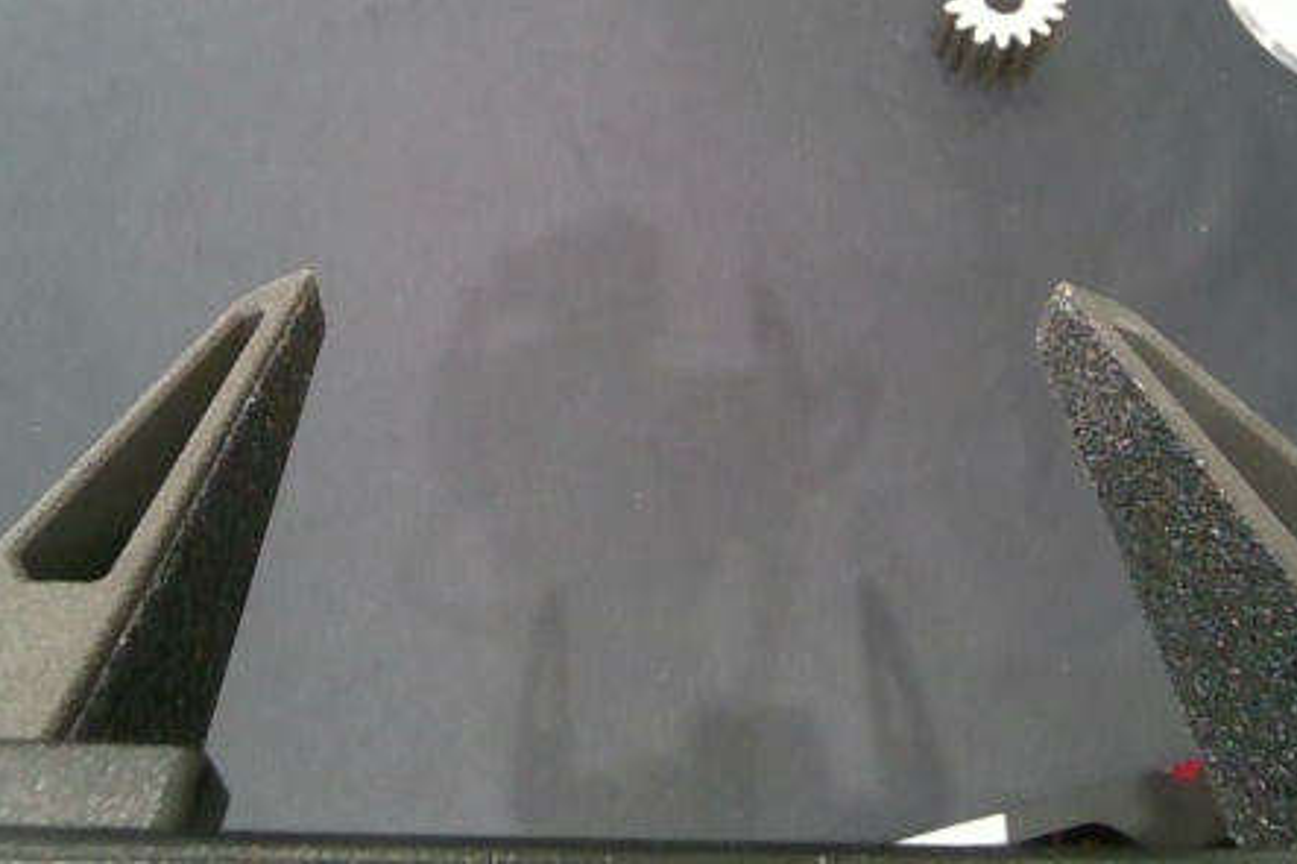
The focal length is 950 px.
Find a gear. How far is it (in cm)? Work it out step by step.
Position in the image: (1002, 10)
Opposite edges: (946, 3), (1052, 26)
Span in pixels = sqrt((1052 - 946)^2 + (26 - 3)^2) = 108 px
Physical span ≈ 3.8 cm
Depth = focal length * physical span / span in pixels = 950 * 3.8 / 108 = 33.4 cm
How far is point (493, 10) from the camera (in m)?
0.395
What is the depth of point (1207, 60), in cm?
35.3
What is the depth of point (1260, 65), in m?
0.350
